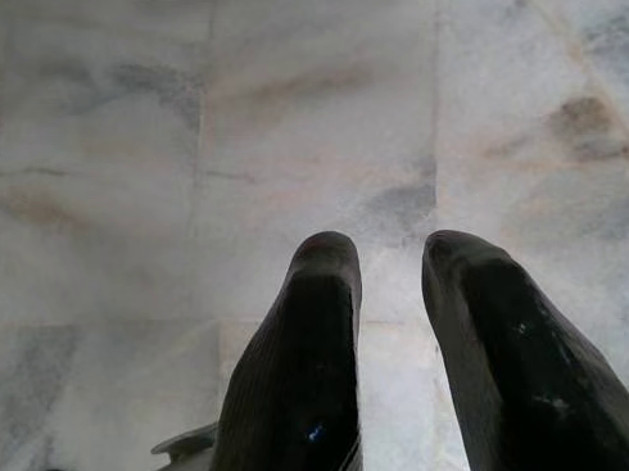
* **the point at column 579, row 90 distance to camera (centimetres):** 74.3
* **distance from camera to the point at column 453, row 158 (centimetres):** 73.0
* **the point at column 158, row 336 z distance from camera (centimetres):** 69.9
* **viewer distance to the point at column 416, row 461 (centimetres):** 66.1
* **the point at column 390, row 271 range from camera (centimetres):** 70.6
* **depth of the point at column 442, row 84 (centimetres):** 74.8
